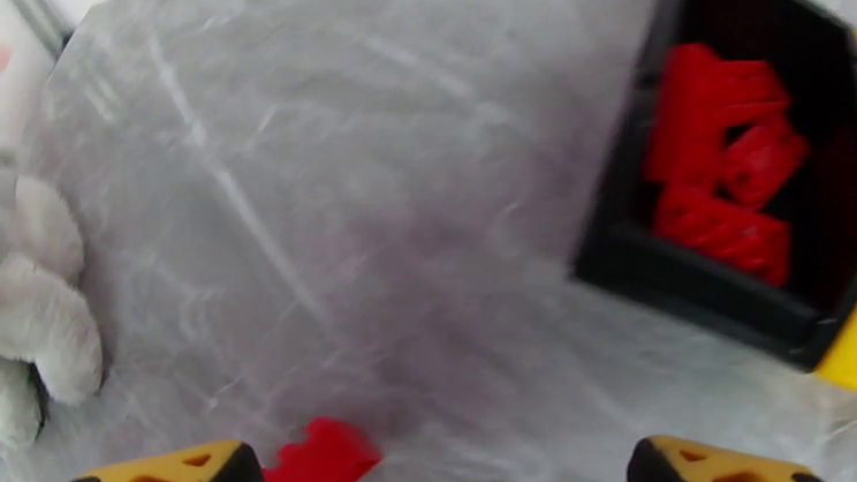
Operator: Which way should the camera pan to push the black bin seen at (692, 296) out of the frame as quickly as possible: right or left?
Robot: left
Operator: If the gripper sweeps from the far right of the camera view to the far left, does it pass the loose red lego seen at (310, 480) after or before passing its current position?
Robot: after
